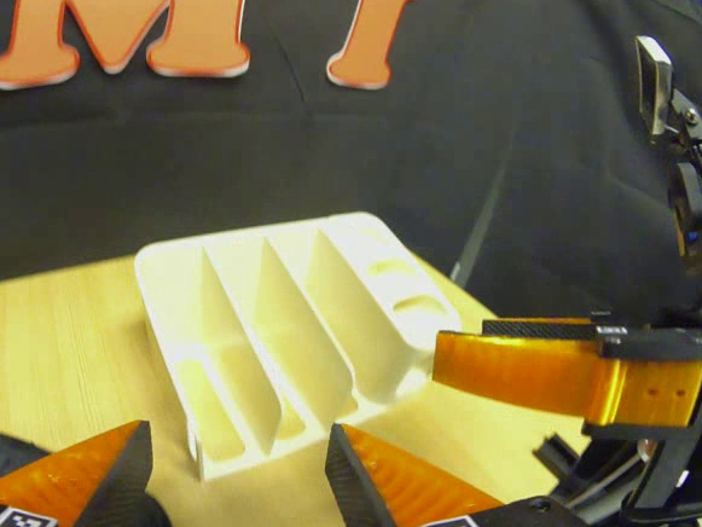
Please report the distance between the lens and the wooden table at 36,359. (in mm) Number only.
392
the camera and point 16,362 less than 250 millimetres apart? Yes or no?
No.
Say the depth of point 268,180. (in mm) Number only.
723
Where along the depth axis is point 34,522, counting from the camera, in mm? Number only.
42
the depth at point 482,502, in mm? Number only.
85
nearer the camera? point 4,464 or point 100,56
point 4,464
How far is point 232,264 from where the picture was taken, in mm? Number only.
467
